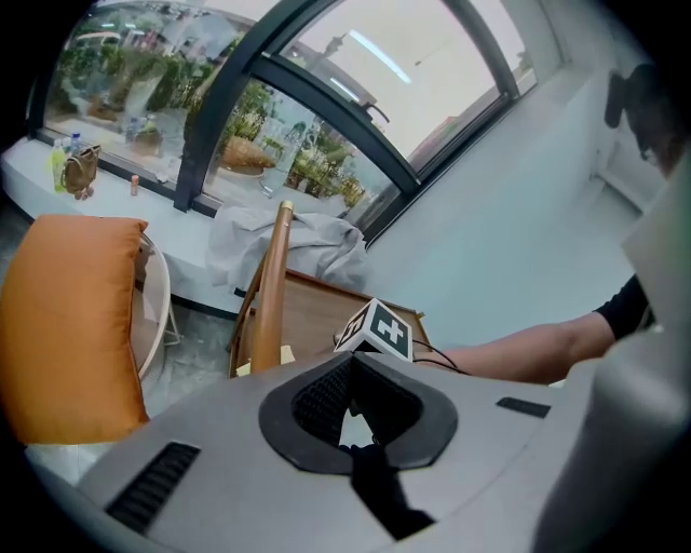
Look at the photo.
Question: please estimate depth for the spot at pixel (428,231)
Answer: ~66.1 cm

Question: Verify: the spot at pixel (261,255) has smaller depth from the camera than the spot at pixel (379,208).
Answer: yes

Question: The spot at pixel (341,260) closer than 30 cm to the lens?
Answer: no

